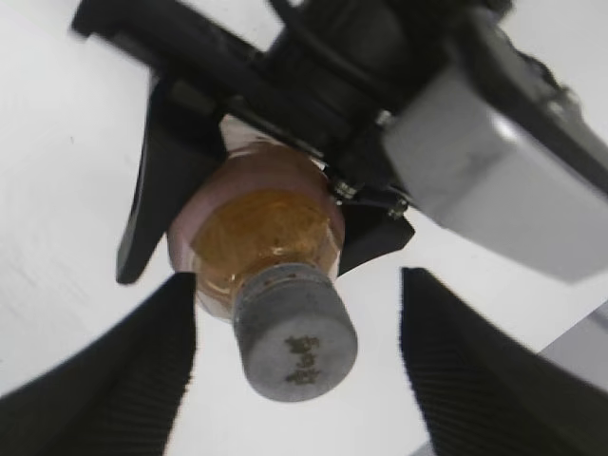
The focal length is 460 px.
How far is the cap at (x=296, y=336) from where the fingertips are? 1.5 centimetres
